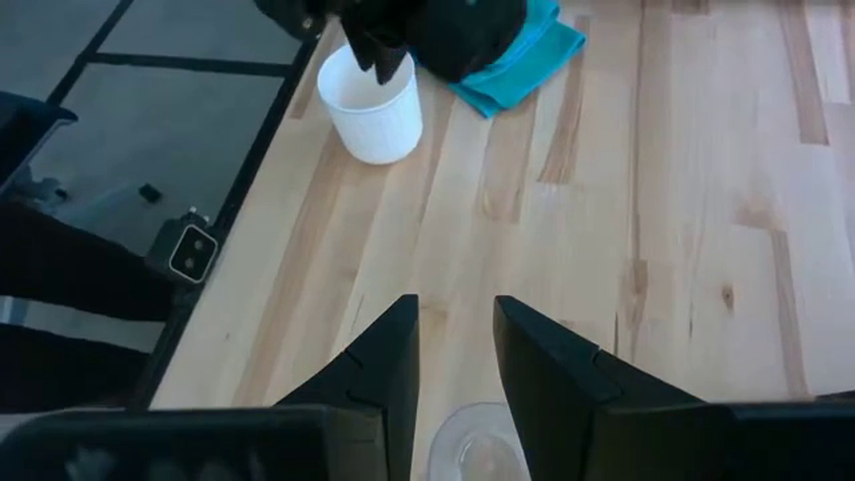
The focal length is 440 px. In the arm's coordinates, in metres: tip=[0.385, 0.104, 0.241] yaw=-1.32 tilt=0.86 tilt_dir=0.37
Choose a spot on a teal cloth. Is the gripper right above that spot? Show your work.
Teal cloth: pixel (494, 88)
Spot straight below the gripper: (487, 419)
Offset right in the image ≈ 0.029 m
Offset up in the image ≈ 0.323 m
Image right, in the arm's axes = (cos(yaw), sin(yaw)) = (cos(-1.32), sin(-1.32)) = (0.248, -0.969)
Image up, in the arm's axes = (-sin(yaw), cos(yaw)) = (0.969, 0.248)
Move = offset right × image right + offset up × image up = 0.029 × (0.248, -0.969) + 0.323 × (0.969, 0.248) = (0.320, 0.052) m
New position = tip + move = (0.385, 0.104) + (0.320, 0.052) = (0.705, 0.156) m
Length of the move = √(0.320² + 0.052²) = 0.324 m
Lined up (within 0.02 m)? 0.324 ≥ 0.02, so no
